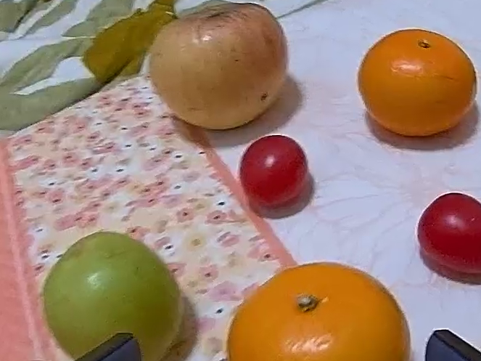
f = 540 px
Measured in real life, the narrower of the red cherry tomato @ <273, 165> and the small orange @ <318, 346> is the red cherry tomato.
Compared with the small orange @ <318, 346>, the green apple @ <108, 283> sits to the left in the photo.
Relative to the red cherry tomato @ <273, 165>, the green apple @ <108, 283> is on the left in the image.
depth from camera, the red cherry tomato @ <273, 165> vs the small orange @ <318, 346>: farther
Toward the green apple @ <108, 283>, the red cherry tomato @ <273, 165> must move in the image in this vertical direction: down.
